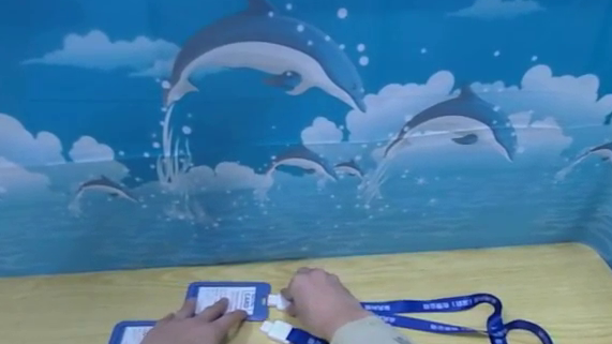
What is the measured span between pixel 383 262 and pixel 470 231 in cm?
13.1

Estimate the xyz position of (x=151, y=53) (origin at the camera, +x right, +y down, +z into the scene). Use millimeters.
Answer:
(-141, -119, 465)

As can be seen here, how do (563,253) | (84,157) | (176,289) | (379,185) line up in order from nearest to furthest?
(84,157) < (379,185) < (176,289) < (563,253)

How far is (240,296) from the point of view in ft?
2.170

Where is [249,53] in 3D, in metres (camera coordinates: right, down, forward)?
(-0.053, -0.122, 0.478)

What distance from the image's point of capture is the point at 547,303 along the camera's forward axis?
65.6cm

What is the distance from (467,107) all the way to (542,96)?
0.259 ft

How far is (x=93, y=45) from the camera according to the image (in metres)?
0.454

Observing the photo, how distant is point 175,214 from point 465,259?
41.7 cm

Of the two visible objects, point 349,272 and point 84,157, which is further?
point 349,272

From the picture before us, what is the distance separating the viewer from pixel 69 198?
0.584 meters

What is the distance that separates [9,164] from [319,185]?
336 millimetres

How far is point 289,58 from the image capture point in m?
0.489

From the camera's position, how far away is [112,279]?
2.272ft

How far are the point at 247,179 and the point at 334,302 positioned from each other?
0.604ft

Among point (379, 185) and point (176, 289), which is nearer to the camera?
point (379, 185)

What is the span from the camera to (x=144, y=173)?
56.8cm

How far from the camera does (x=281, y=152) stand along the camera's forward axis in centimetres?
57.1

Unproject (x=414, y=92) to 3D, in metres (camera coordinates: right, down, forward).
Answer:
(0.112, -0.090, 0.530)

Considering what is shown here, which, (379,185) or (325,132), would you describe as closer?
(325,132)

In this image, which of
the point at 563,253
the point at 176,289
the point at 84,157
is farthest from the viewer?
the point at 563,253

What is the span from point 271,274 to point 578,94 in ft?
1.465

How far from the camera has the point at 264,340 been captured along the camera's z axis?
60.2 centimetres
